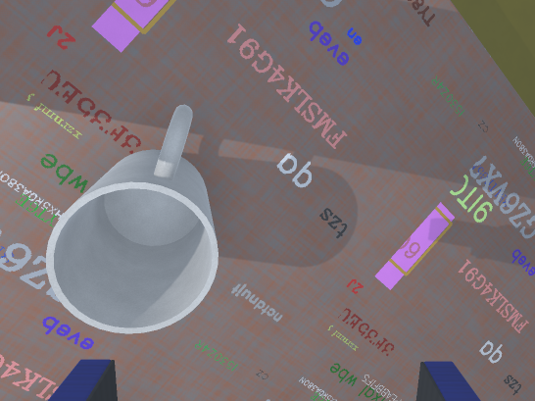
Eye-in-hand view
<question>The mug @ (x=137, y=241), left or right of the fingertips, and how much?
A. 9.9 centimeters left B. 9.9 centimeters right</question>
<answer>A.</answer>
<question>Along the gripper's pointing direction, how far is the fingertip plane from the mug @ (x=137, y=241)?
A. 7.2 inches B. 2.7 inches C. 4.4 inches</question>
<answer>A.</answer>
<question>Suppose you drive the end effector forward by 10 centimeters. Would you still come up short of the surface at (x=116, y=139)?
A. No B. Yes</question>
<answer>B.</answer>
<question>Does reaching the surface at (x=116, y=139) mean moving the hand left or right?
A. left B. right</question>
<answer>A.</answer>
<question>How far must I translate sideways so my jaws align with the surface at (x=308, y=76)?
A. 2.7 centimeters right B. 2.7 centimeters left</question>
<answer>A.</answer>
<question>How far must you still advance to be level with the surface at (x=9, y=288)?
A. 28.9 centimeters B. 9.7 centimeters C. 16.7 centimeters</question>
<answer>C.</answer>
